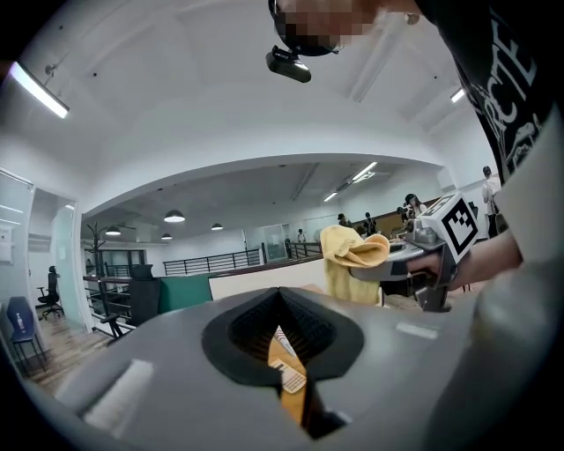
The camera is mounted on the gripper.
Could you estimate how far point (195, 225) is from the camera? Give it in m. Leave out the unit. 6.39
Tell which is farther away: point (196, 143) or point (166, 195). point (166, 195)
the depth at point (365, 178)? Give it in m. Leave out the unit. 4.36
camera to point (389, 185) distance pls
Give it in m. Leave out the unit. 4.49
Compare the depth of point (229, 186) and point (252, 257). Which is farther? point (252, 257)
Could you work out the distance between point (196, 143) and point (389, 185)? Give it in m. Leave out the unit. 6.38
